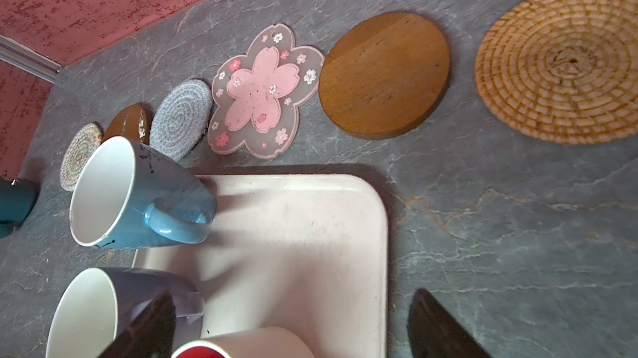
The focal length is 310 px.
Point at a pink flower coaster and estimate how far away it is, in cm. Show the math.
Location: (266, 80)
Edge pixels: (233, 152), (290, 30)
Span in pixels = sqrt((290 - 233)^2 + (152 - 30)^2) = 135 px
True span: about 14.1 cm
Depth = focal length * true span / span in pixels = 310 * 14.1 / 135 = 32.4 cm
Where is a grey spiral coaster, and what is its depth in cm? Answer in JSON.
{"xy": [184, 111], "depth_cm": 39.4}
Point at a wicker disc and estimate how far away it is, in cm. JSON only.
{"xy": [590, 59], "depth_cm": 19.4}
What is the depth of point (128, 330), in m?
0.08
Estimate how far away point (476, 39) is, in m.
0.24
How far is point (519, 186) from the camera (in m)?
0.19
